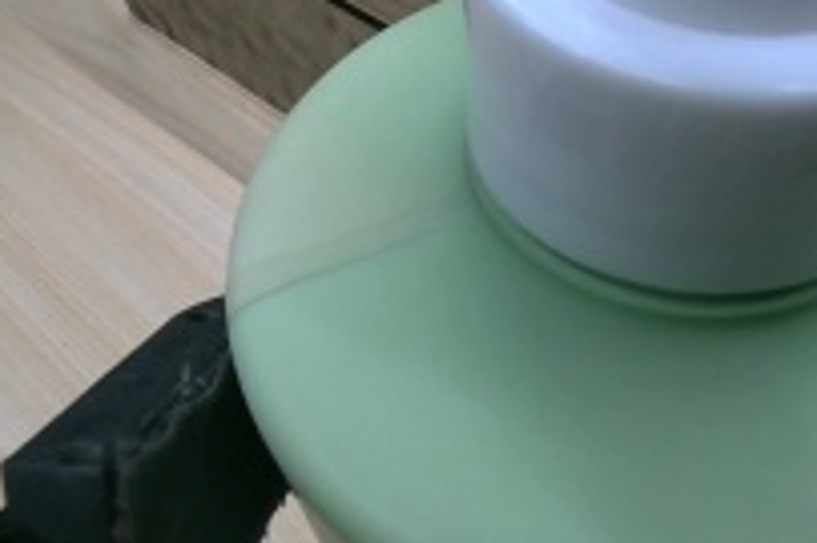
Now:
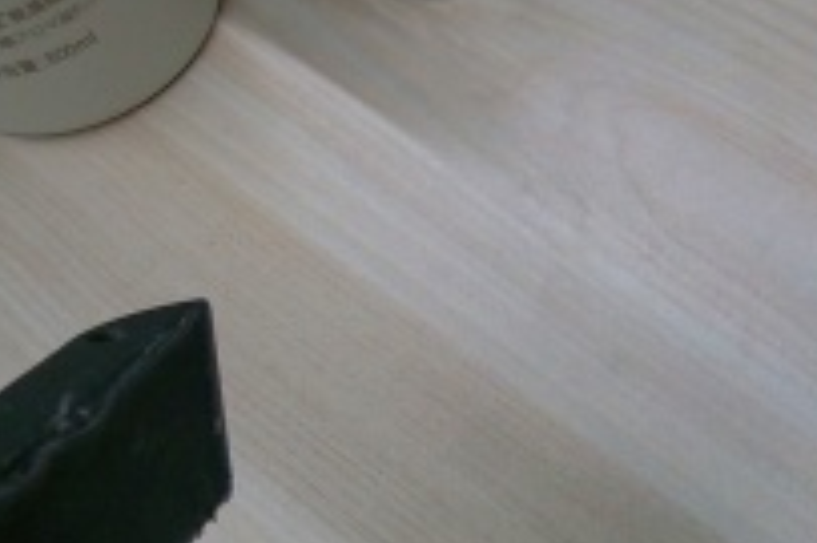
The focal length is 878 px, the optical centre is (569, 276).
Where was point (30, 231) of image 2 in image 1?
hidden
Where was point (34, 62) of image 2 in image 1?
hidden
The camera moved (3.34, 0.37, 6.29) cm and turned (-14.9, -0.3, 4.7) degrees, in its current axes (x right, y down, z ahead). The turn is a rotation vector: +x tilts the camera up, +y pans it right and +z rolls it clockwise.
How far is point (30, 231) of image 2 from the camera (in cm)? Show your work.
Match in image 1: hidden, so can't triangulate
Depth by eye ≈ 20.2 cm
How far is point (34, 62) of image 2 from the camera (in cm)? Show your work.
Match in image 1: hidden, so can't triangulate
Depth by eye ≈ 18.6 cm
